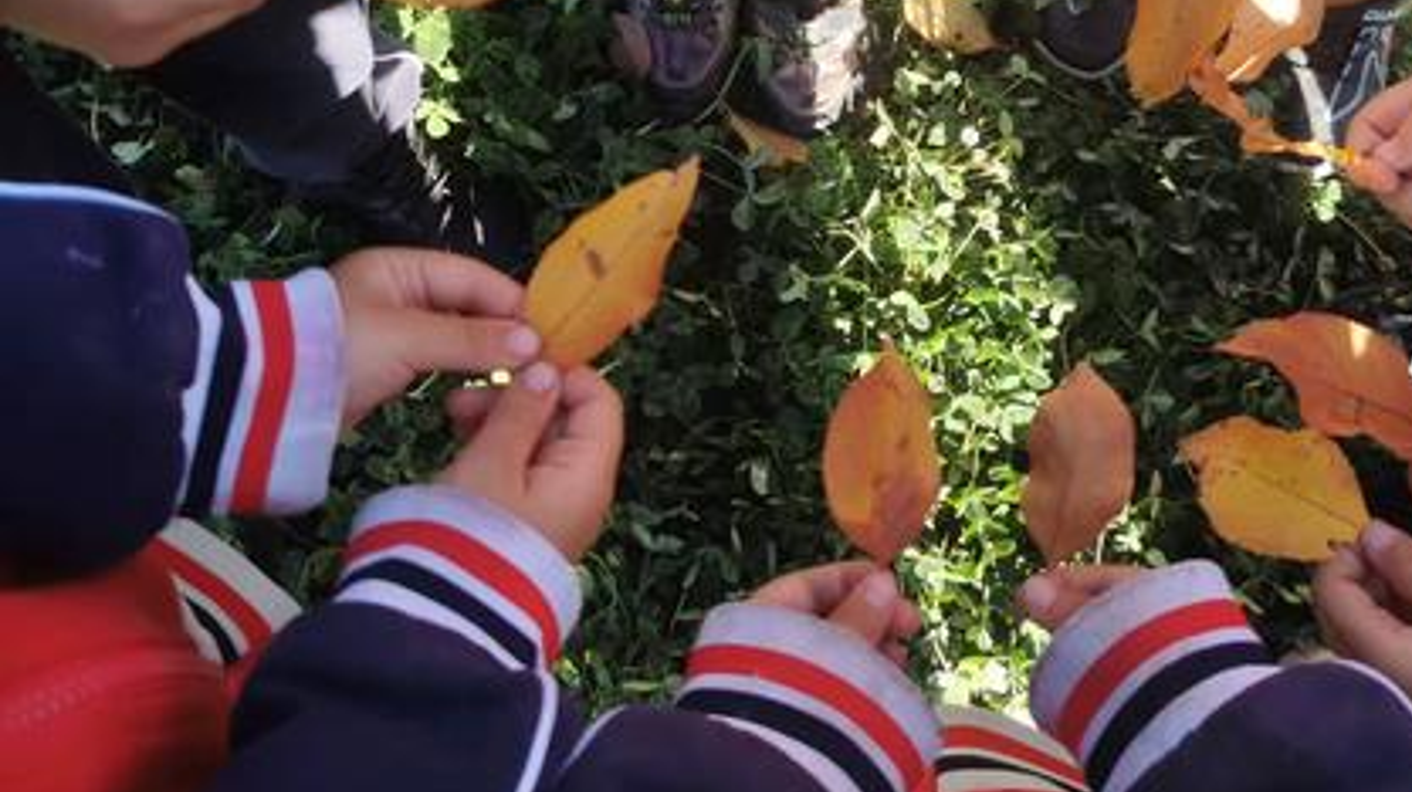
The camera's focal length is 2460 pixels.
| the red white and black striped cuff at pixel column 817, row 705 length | 0.09 m |
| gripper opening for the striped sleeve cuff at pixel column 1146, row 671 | 0.08 m |
